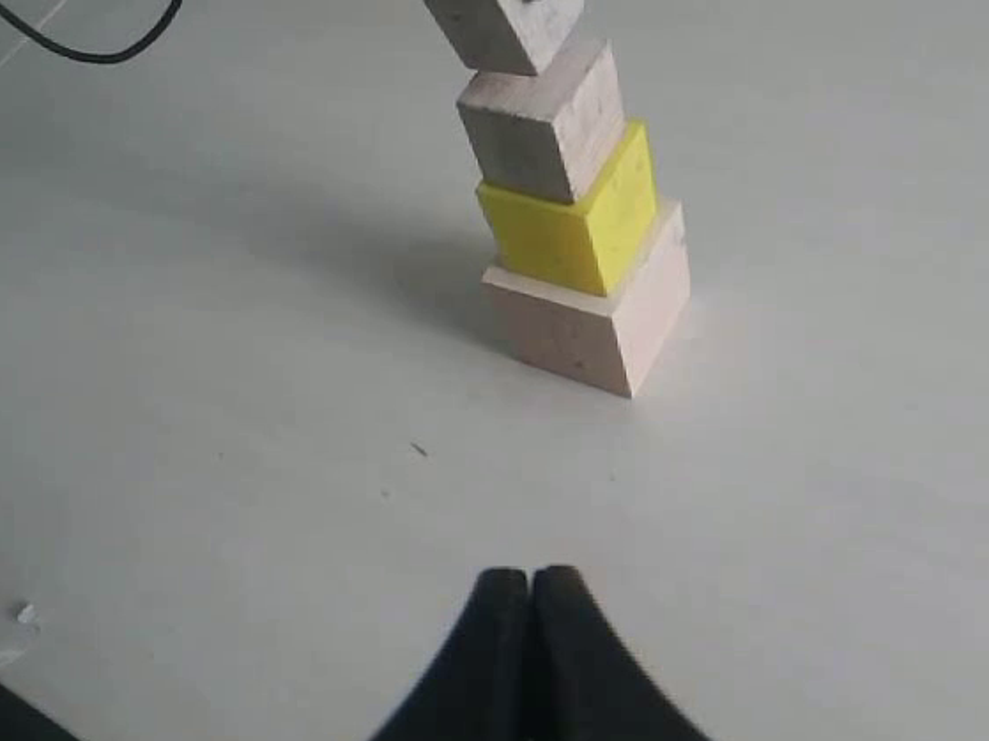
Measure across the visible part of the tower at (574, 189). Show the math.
True size ≈ 8.5 cm
Edges: (482, 208), (654, 173)
Size in pixels = √((654 − 482)² + (208 − 173)²) = 176 px
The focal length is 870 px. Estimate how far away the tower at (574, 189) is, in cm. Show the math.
Distance = focal length × true size ÷ size in pixels = 870 × 8.5 ÷ 176 = 42.0 cm
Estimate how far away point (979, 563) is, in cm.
40.4
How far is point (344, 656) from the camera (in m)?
0.453
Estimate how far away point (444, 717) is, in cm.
8.0
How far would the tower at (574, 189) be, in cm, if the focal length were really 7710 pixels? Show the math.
Distance = focal length × true size ÷ size in pixels = 7710 × 8.5 ÷ 176 = 372.4 cm
